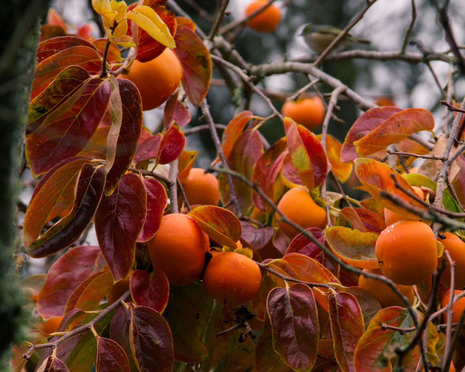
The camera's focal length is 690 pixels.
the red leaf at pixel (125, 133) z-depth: 25.1 inches
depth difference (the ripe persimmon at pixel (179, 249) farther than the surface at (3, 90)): 8.8 inches
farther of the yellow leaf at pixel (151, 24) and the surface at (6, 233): The yellow leaf at pixel (151, 24)
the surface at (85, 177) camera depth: 25.0 inches
